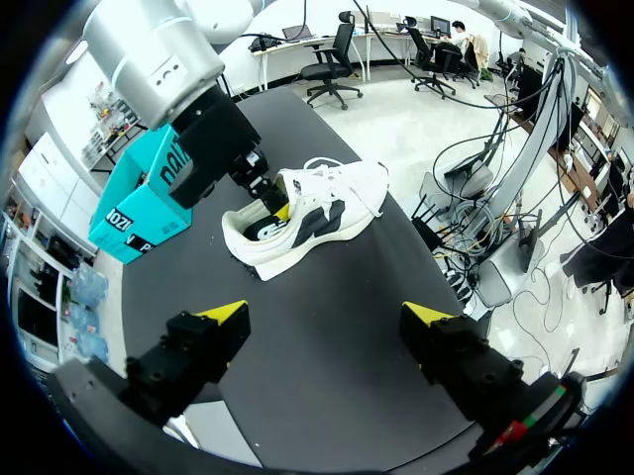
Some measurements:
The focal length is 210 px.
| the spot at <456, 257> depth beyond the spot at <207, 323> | 82.3 centimetres. |
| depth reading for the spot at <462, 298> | 77.5 centimetres. |
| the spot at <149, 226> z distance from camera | 34.3 centimetres. |
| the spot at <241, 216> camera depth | 29.4 centimetres. |
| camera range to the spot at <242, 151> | 18.0 centimetres. |
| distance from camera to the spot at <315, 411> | 21.5 centimetres. |
